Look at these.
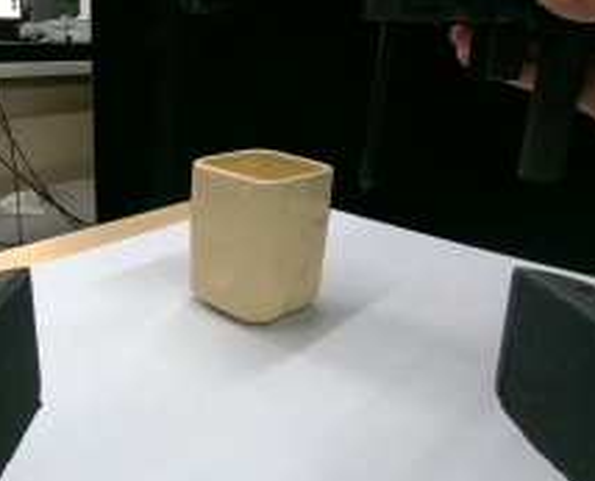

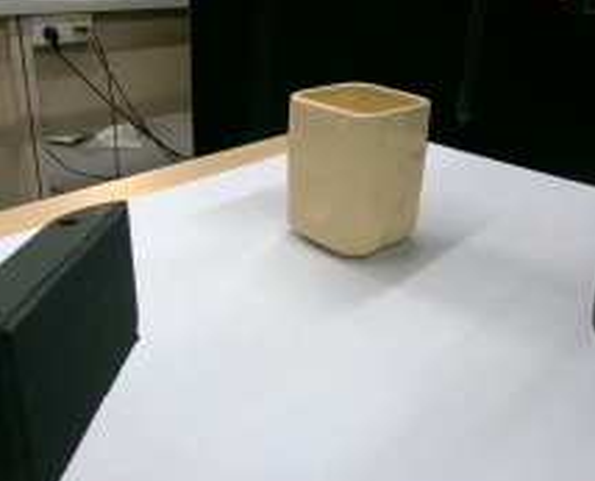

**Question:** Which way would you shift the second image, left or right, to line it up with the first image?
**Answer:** left

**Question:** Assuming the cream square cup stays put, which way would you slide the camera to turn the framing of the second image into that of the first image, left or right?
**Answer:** right

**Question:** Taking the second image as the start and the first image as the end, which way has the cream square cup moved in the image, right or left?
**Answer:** left

